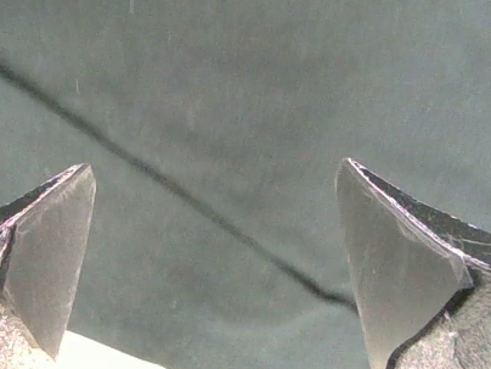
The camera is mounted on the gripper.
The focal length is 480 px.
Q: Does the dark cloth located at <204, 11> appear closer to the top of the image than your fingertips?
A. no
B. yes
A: B
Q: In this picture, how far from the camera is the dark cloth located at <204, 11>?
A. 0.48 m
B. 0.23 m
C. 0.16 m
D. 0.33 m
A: B
